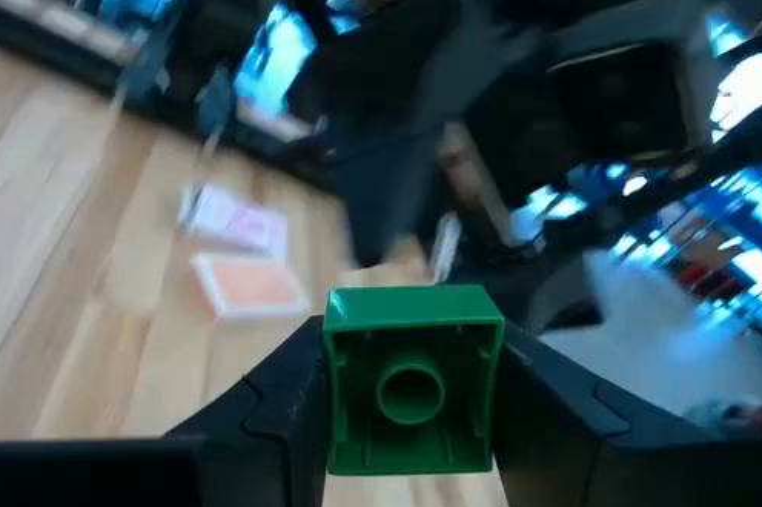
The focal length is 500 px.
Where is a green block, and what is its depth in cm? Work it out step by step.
Position in the image: (414, 337)
Endpoints: (412, 288), (418, 472)
Apparent size = √((418 - 412)² + (472 - 288)²) = 184 px
Real size ≈ 3.6 cm
Depth = focal length · real size / apparent size = 500 · 3.6 / 184 = 9.8 cm
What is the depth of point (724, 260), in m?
4.750
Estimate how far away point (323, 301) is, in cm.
49.2
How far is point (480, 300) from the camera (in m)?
0.096
